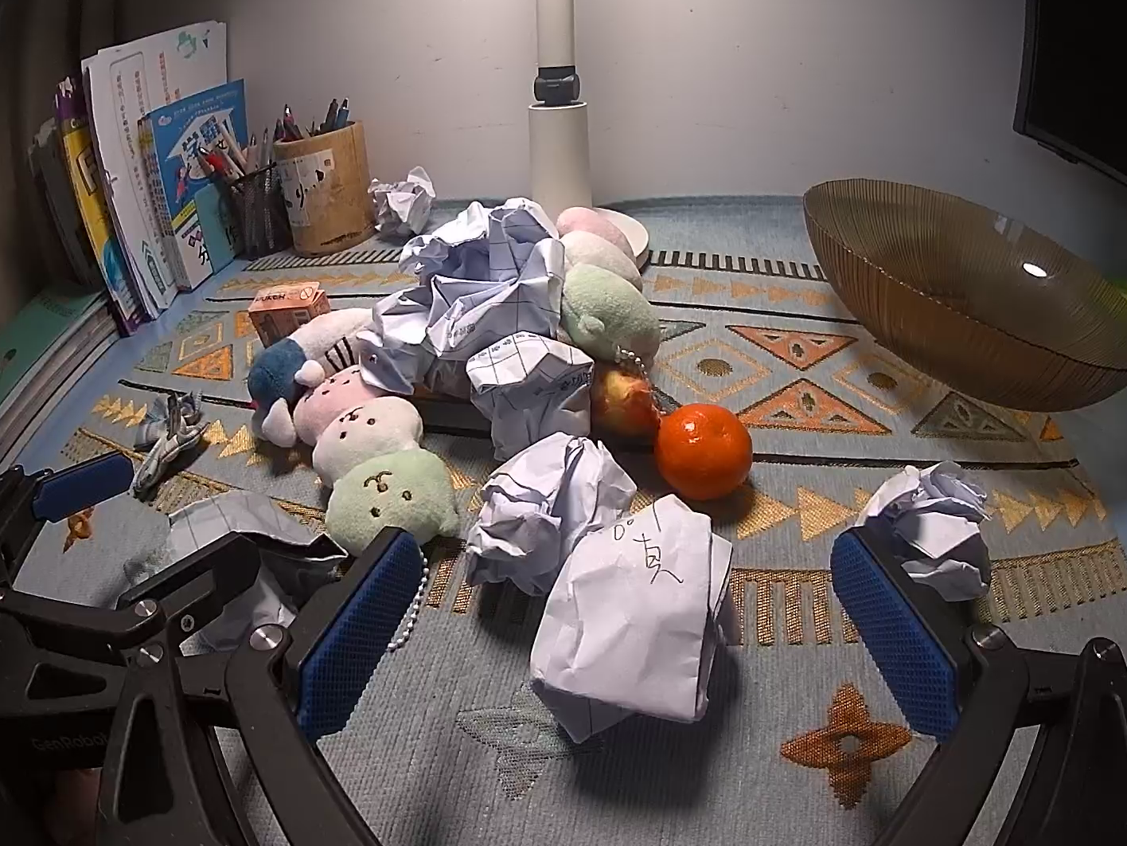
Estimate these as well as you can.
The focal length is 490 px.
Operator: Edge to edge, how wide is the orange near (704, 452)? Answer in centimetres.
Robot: About 3.8cm.
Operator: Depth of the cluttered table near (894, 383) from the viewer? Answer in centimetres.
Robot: It's 25.5cm away.
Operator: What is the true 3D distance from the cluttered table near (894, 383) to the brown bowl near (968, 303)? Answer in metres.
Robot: Roughly 0.164m in a straight line.
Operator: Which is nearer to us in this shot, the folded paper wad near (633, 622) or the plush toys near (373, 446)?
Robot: It's the folded paper wad.
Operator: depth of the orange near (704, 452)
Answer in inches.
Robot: I'd estimate 7.0in.
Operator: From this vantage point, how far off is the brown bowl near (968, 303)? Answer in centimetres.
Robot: The depth is 33.0cm.
